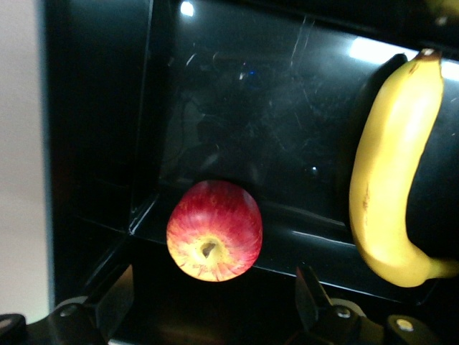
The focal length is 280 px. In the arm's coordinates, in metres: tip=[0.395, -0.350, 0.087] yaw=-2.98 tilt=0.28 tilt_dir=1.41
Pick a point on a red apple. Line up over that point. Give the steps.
Red apple: pixel (214, 230)
Spot straight below the gripper: (220, 250)
Gap right in the picture ≈ -0.004 m
Gap up in the picture ≈ 0.016 m
Picture right, in the arm's axes = (cos(yaw), sin(yaw)) = (cos(-2.98), sin(-2.98)) = (-0.987, -0.161)
Picture up, in the arm's axes = (-sin(yaw), cos(yaw)) = (0.161, -0.987)
Move = gap right × picture right + gap up × picture up = -0.004 × (-0.987, -0.161) + 0.016 × (0.161, -0.987) = (0.007, -0.015) m
New position = tip + move = (0.395, -0.350) + (0.007, -0.015) = (0.402, -0.365) m
Length of the move = √(0.007² + (-0.015)²) = 0.017 m
Lined up before the move (within 0.02 m)? 0.017 < 0.02, so yes
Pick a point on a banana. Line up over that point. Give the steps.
Banana: pixel (394, 173)
Spot straight below the gripper: (220, 250)
Gap right in the picture ≈ 0.117 m
Gap up in the picture ≈ 0.050 m
Picture right, in the arm's axes = (cos(yaw), sin(yaw)) = (cos(-2.98), sin(-2.98)) = (-0.987, -0.161)
Picture up, in the arm's axes = (-sin(yaw), cos(yaw)) = (0.161, -0.987)
Move = gap right × picture right + gap up × picture up = 0.117 × (-0.987, -0.161) + 0.050 × (0.161, -0.987) = (-0.107, -0.068) m
New position = tip + move = (0.395, -0.350) + (-0.107, -0.068) = (0.288, -0.418) m
Length of the move = √((-0.107)² + (-0.068)²) = 0.127 m
Lined up before the move (within 0.02 m)? 0.127 ≥ 0.02, so no
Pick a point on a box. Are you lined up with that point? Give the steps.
Box: pixel (101, 144)
Spot straight below the gripper: (220, 250)
Gap right in the picture ≈ -0.077 m
Gap up in the picture ≈ 0.073 m
Picture right, in the arm's axes = (cos(yaw), sin(yaw)) = (cos(-2.98), sin(-2.98)) = (-0.987, -0.161)
Picture up, in the arm's axes = (-sin(yaw), cos(yaw)) = (0.161, -0.987)
Move = gap right × picture right + gap up × picture up = -0.077 × (-0.987, -0.161) + 0.073 × (0.161, -0.987) = (0.088, -0.060) m
New position = tip + move = (0.395, -0.350) + (0.088, -0.060) = (0.483, -0.410) m
Length of the move = √(0.088² + (-0.060)²) = 0.107 m
Lined up (within 0.02 m)? 0.107 ≥ 0.02, so no
